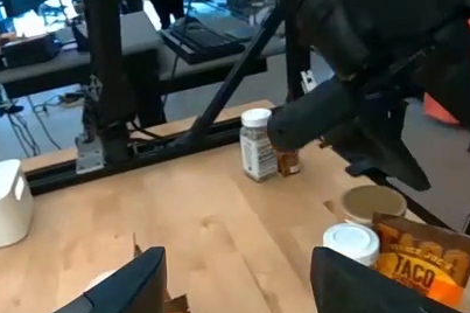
Suppose a hand passes sideways just in front of the lens, blocking the round white lid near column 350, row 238 earlier than the packet printed TACO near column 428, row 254. From which side, left or right, did it enter?
left
A gripper sweeps horizontally across the image from the right edge to the left edge. Which does it pass first, the round white lid or the packet printed TACO?
the packet printed TACO
